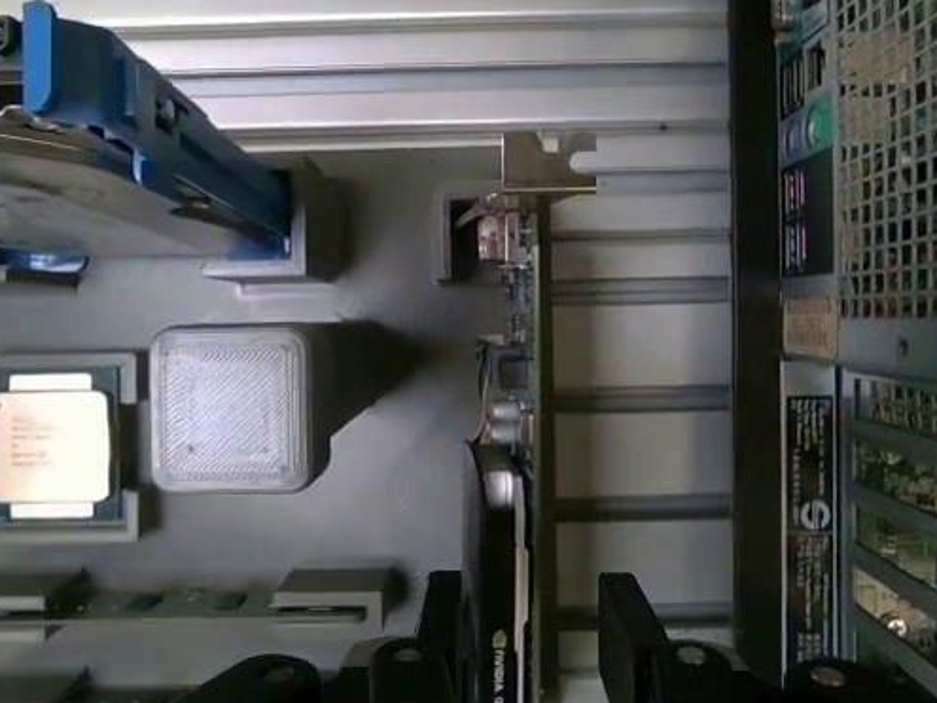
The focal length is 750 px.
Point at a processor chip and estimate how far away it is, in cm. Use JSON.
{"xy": [53, 446], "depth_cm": 25.1}
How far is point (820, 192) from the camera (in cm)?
22.4
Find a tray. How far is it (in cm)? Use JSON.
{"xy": [379, 470], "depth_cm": 26.5}
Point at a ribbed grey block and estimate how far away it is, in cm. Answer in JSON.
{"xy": [228, 406], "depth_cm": 12.6}
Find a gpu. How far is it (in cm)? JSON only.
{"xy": [513, 395], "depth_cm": 19.4}
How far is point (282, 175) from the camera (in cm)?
22.9
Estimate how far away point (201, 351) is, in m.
0.126
